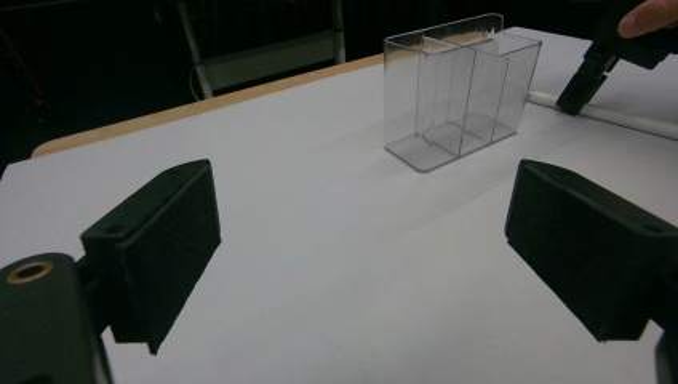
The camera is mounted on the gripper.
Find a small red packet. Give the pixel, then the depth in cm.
I can't spot any small red packet.
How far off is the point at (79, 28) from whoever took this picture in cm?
Roughly 152.7 cm from the viewpoint.
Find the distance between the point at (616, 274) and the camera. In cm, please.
Approximately 6.6 cm.
